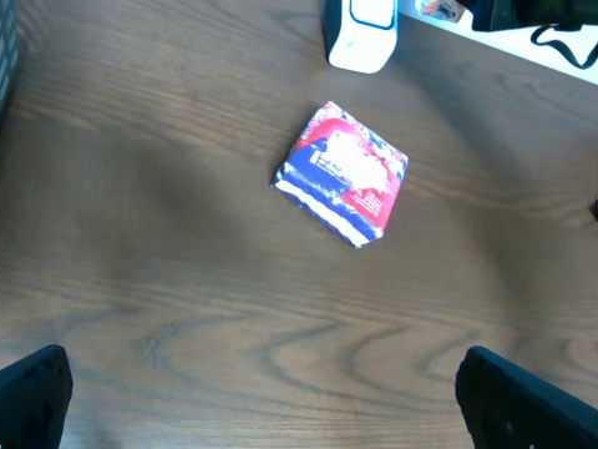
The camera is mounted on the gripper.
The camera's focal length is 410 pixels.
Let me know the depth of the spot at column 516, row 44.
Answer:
About 79.0 centimetres.
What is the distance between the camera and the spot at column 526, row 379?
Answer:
That's 7.8 centimetres.
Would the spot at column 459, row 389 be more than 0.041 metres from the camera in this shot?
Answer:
yes
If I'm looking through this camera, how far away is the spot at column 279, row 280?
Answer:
Close to 44.0 centimetres.
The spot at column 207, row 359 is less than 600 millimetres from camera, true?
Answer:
yes
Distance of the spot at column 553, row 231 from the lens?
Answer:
I'd say 67.8 centimetres.
